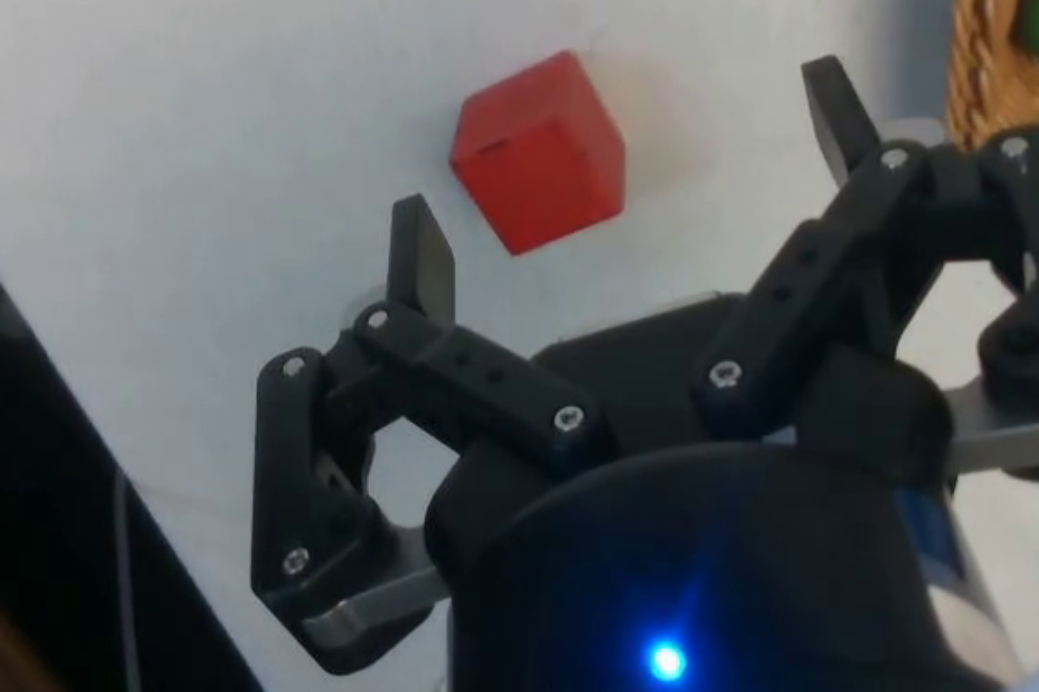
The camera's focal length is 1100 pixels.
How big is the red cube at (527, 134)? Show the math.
Real size ≈ 6.6 cm
Endpoints: (501, 82), (576, 230)
Size in pixels = √((576 - 501)² + (230 - 82)²) = 166 px
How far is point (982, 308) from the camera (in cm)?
47.8
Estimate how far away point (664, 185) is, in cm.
45.8
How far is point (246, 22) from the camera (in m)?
0.433
